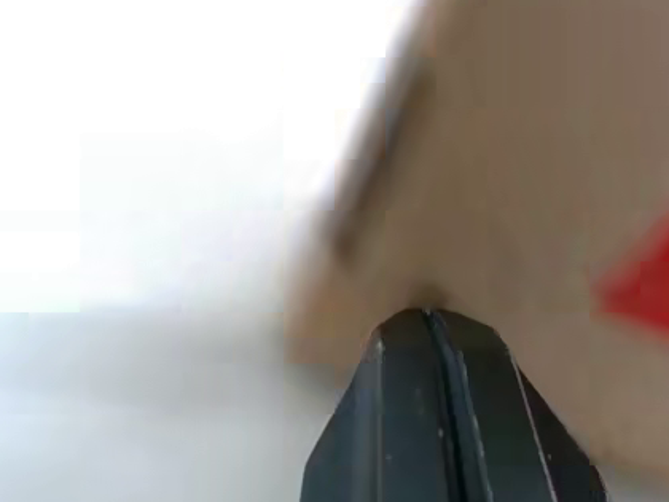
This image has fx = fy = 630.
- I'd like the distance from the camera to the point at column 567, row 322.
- Depth: 8.6 cm.
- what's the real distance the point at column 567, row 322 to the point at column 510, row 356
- 2.0 cm or so.
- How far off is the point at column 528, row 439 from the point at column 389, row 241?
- Estimated: 3.2 cm.
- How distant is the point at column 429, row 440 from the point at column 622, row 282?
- Best guess: 3.8 cm.
